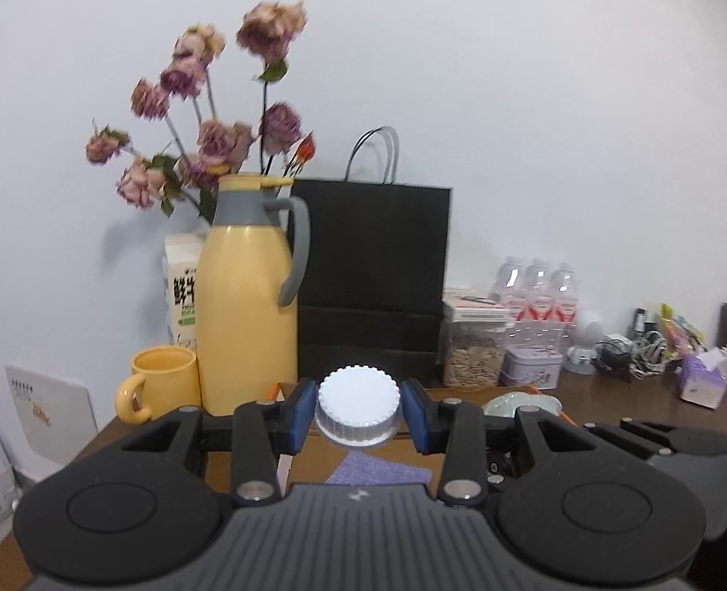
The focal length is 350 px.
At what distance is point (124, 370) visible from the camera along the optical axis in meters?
0.679

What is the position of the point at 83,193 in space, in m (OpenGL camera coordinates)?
(-0.640, 0.236, -0.599)

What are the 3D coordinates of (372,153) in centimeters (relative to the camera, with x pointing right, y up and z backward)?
(1.8, 26.0, -61.1)

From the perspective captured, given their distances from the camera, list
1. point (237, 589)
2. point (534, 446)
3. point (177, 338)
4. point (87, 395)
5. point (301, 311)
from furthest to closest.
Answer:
point (87, 395) → point (301, 311) → point (177, 338) → point (534, 446) → point (237, 589)

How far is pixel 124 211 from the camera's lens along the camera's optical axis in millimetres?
614

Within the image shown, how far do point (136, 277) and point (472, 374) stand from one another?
0.689 meters

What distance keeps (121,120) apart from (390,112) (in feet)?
1.912

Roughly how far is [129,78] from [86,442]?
95.9 centimetres

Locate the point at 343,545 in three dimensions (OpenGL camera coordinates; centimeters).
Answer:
(-0.3, -3.9, -4.5)

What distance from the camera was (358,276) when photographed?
54.6cm

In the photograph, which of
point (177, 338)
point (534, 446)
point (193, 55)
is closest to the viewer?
point (534, 446)

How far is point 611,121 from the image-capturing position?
0.601 meters

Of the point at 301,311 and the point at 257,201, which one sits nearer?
the point at 257,201

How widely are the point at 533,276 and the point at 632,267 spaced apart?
1.027ft

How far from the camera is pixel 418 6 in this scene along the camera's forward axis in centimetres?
54.8

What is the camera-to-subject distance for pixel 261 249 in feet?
1.320

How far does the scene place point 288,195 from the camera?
0.575m

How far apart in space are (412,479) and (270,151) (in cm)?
44.3

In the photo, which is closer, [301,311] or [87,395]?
[301,311]

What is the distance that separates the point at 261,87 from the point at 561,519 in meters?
0.729

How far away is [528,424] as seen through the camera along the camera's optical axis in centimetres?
8.5

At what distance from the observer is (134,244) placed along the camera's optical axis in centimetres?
62.8

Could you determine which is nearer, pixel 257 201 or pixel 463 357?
pixel 257 201
